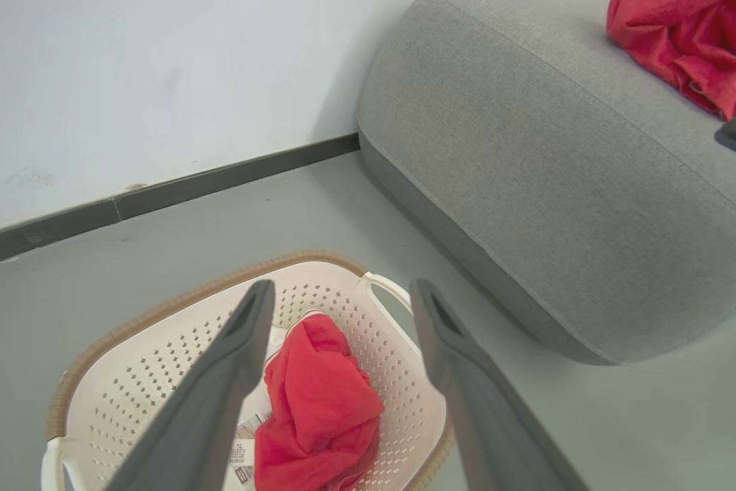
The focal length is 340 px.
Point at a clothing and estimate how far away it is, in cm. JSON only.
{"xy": [315, 411], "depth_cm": 30.1}
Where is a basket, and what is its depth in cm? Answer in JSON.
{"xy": [133, 370], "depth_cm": 27.9}
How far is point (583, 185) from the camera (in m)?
0.36
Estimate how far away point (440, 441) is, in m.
0.28
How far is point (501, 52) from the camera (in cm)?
39.0
